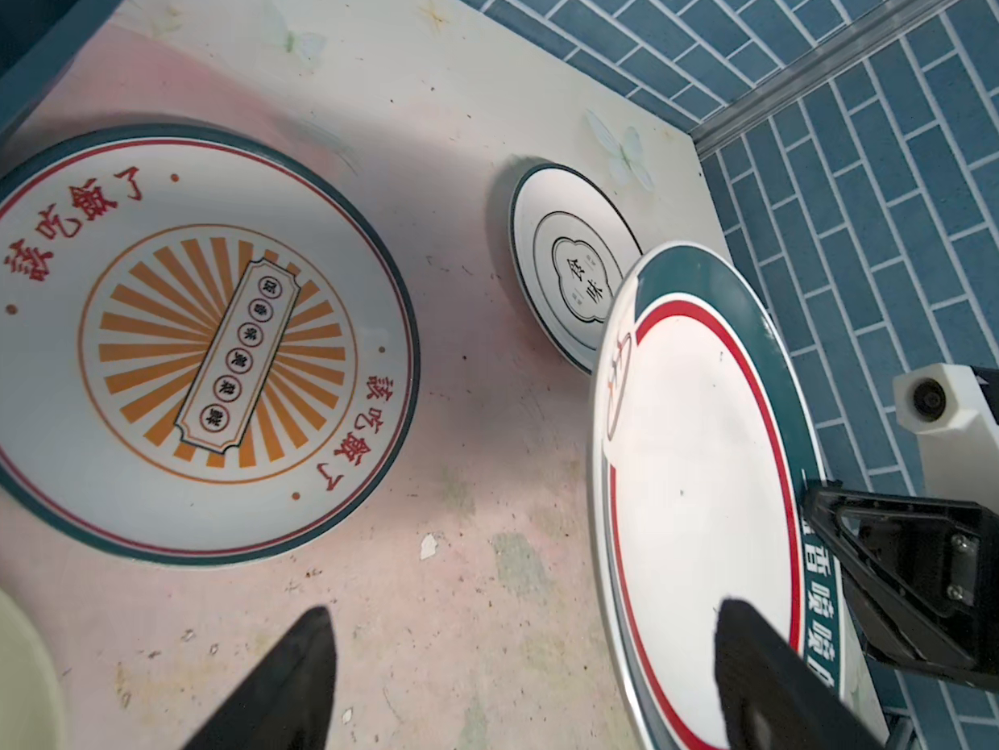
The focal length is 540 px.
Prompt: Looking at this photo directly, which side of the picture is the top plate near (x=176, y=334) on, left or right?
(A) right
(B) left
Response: (B) left

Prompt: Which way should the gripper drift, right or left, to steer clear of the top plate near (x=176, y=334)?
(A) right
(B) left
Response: (A) right

